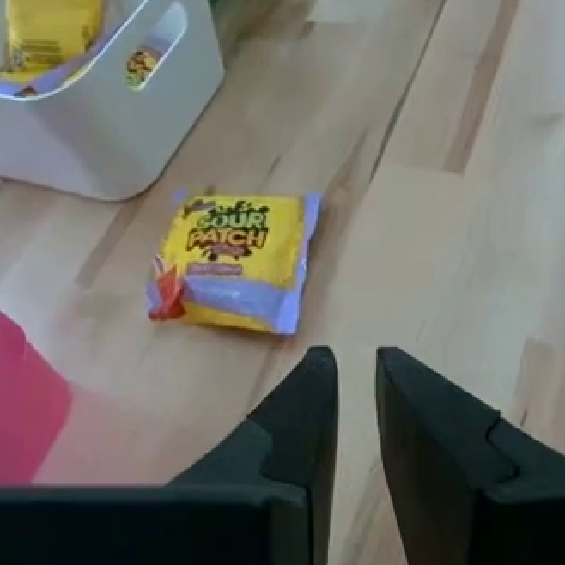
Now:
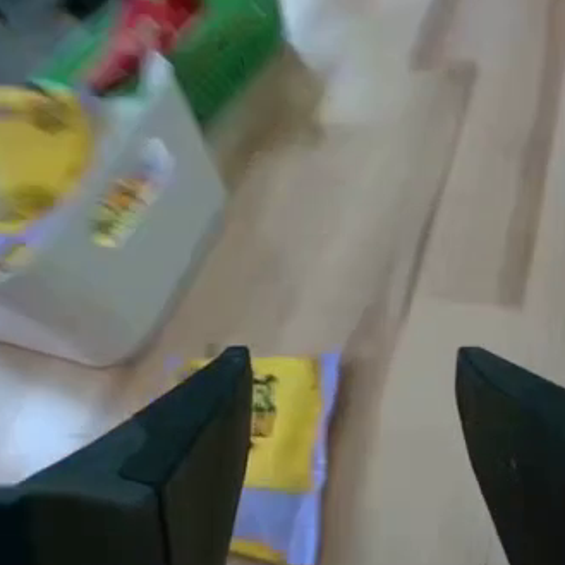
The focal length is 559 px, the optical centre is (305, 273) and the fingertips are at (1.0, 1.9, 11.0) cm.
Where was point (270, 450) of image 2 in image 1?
[265, 256]
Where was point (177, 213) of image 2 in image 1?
[186, 76]
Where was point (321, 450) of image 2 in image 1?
[303, 261]
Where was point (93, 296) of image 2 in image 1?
[119, 130]
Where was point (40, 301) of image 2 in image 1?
[76, 126]
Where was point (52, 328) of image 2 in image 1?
[80, 156]
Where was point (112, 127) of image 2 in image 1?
out of view
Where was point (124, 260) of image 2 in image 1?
[144, 105]
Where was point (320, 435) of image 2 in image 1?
[303, 251]
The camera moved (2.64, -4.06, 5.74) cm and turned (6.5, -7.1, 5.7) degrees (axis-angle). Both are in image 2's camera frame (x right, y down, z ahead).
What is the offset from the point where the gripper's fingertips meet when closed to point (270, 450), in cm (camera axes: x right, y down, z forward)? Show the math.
In image 1: (265, 256)
Lens distortion: small
Corrected for the turn = (265, 256) rotated by (-6.5, 7.1, -5.7) degrees = (336, 320)
Shift in y = 320 − 450 = -130 px
Pixels from centre = 320 − 273 = 47 px
Depth = (focal length × move down − pixels from centre × move ahead) ÷ shift = (559 × (-4.06) − 47 × 5.74) ÷ (-130) = (-2269.54 − 269.78) ÷ (-130) = -2539.32 ÷ (-130) = 19.5 cm
Right of the camera = (x − centre x) × depth ÷ focal length = (270 − 305) × 19.5 ÷ 559 = -1.2 cm
Down from the camera = (y − centre y) × depth ÷ focal length = (450 − 273) × 19.5 ÷ 559 = 6.2 cm
From the fingertips = (right, down, depth) − fingertips = (-1.2, 6.2, 19.5) − (1.0, 1.9, 11.0) = (-2.2, 4.3, 8.5) cm
Would the fingertips close on that exact spot? no
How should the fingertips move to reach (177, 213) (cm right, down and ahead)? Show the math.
In image 1: (186, 76)
Lens distortion: small
Corrected for the turn = (186, 76) rotated by (-6.5, 7.1, -5.7) degrees = (245, 157)
Shift in x = 245 − 177 = 68 px
Pixels from centre = 245 − 305 = -60 px
Depth = (focal length × move right − pixels from centre × move ahead) ÷ shift = (559 × 2.64 − (-60) × 5.74) ÷ 68 = (1475.76 − (-344.4)) ÷ 68 = 1820.16 ÷ 68 = 26.8 cm
Right of the camera = (x − centre x) × depth ÷ focal length = (177 − 305) × 26.8 ÷ 559 = -6.1 cm
Down from the camera = (y − centre y) × depth ÷ focal length = (213 − 273) × 26.8 ÷ 559 = -2.9 cm
From the fingertips = (right, down, depth) − fingertips = (-6.1, -2.9, 26.8) − (1.0, 1.9, 11.0) = (-7.1, -4.8, 15.8) cm
Would the fingertips close on that exact spot? no
